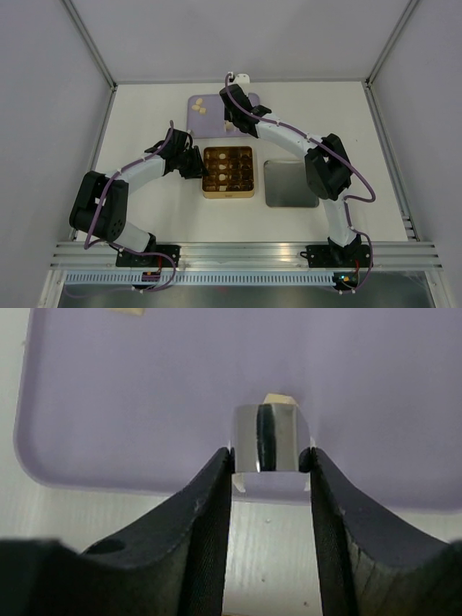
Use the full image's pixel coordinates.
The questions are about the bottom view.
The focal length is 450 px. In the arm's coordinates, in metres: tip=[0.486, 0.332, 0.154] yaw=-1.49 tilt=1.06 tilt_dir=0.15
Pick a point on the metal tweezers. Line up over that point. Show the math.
Metal tweezers: at (269, 439)
Going straight down, the gripper lands at: (270, 459)
Gap right in the image ≈ 0.003 m
Gap up in the image ≈ 0.005 m
Image right, in the arm's axes = (cos(yaw), sin(yaw)) = (cos(-1.49), sin(-1.49)) = (0.081, -0.997)
Image up, in the arm's axes = (-sin(yaw), cos(yaw)) = (0.997, 0.081)
Move = gap right × image right + gap up × image up = 0.003 × (0.081, -0.997) + 0.005 × (0.997, 0.081) = (0.005, -0.003) m
Goal = tip + move = (0.486, 0.332) + (0.005, -0.003) = (0.491, 0.329) m
Distance to move = √(0.005² + (-0.003)²) = 0.006 m
Already lined up (within 0.02 m)? 0.006 < 0.02, so yes
